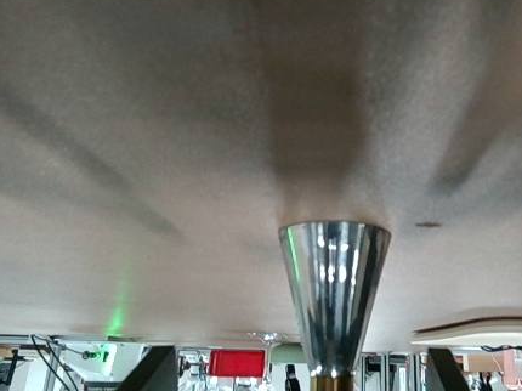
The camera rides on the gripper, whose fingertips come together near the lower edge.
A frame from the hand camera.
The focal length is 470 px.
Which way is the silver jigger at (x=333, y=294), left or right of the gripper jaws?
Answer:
right
